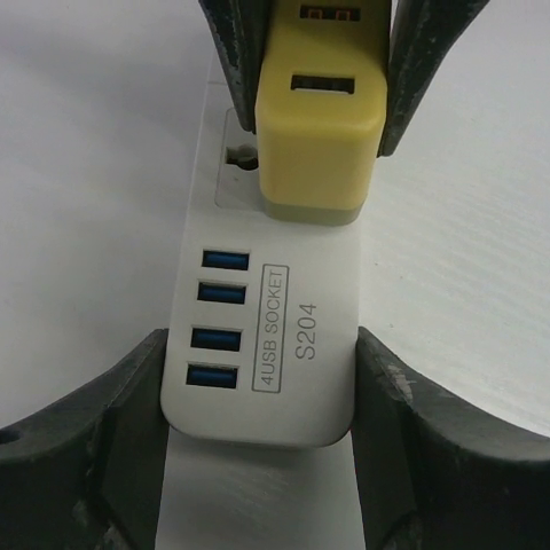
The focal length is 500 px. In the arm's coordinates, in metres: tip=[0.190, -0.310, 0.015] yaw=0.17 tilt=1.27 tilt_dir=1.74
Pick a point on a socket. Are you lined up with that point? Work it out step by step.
Socket: pixel (262, 372)
Spot straight below the gripper: (262, 338)
Error right in the picture ≈ -0.001 m
Error up in the picture ≈ -0.015 m
Picture right, in the arm's axes = (cos(yaw), sin(yaw)) = (cos(0.17), sin(0.17)) = (0.986, 0.169)
Picture up, in the arm's axes = (-sin(yaw), cos(yaw)) = (-0.169, 0.986)
Move = error right · picture right + error up · picture up = -0.001 · (0.986, 0.169) + (-0.015) · (-0.169, 0.986) = (0.002, -0.015) m
Goal = tip + move = (0.190, -0.310) + (0.002, -0.015) = (0.192, -0.325) m
Length of the move = √(0.002² + (-0.015)²) = 0.015 m
Lined up (within 0.02 m)? 0.015 < 0.02, so yes
